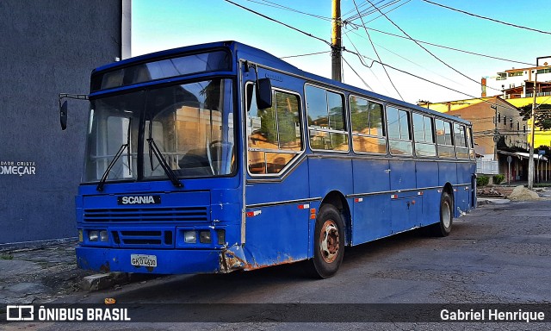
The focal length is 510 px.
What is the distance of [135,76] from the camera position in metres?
6.66

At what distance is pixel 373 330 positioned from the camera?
5047 mm

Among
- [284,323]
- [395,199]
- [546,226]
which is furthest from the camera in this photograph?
[546,226]

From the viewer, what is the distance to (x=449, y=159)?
13.4 m

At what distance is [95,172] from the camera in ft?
22.2

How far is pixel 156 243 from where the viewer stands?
6.08m

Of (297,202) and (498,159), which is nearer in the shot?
(297,202)

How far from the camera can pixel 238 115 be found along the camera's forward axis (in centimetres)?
604

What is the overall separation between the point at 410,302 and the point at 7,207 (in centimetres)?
821

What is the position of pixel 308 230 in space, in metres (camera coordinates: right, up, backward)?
(0.47, -0.91, -7.22)

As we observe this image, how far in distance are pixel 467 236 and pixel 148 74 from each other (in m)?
9.11

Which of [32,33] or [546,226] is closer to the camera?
[32,33]

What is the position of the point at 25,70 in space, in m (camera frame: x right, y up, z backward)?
(-5.16, 1.96, -10.58)

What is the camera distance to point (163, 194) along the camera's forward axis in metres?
6.05

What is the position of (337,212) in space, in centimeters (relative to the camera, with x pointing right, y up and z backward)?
(96, -74, -804)

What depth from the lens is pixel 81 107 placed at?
456 inches

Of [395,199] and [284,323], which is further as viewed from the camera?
[395,199]

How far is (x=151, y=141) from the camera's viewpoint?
246 inches

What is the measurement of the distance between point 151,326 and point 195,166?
1.82 m

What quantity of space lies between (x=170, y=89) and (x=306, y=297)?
3102 millimetres

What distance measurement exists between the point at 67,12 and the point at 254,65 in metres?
6.83

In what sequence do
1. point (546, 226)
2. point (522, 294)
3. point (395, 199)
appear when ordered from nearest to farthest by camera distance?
point (522, 294), point (395, 199), point (546, 226)

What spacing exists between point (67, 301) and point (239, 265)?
2767 millimetres
